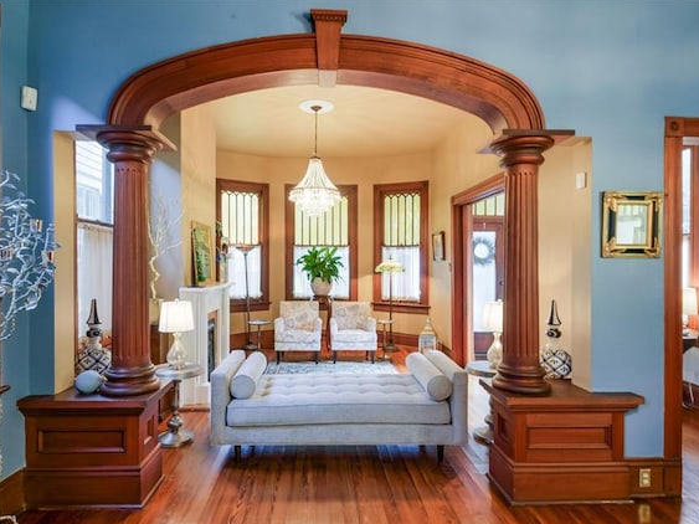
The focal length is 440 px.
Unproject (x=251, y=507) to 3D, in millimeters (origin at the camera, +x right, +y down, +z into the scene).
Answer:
(-608, 1516, 2721)

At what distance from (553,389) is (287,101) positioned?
405 centimetres

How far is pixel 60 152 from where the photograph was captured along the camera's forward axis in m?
2.79

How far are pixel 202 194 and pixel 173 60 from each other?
2.59 metres

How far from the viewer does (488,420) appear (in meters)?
3.82

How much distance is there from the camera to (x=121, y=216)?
275 cm

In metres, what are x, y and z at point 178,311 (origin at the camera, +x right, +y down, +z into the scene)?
(-1.42, 0.41, 3.62)

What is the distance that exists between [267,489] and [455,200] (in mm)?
4530

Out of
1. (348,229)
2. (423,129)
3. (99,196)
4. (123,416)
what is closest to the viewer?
(123,416)

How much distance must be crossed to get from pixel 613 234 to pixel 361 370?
3.95 m

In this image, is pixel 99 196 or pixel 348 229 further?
pixel 348 229

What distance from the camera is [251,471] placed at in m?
3.20

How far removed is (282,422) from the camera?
3.24m

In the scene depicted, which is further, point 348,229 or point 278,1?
point 348,229

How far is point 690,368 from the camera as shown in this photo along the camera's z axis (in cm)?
476

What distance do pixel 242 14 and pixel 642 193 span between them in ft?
9.24

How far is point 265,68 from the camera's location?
2.80 meters

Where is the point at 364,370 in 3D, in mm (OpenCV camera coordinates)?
(202, 1504, 6142)

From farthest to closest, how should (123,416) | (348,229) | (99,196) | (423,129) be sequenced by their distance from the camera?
(348,229), (423,129), (99,196), (123,416)

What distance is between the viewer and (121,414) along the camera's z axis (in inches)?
104

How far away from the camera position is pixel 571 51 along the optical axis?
2938 millimetres

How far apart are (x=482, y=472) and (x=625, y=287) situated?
1.61 m

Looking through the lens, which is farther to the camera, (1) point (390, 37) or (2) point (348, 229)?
(2) point (348, 229)
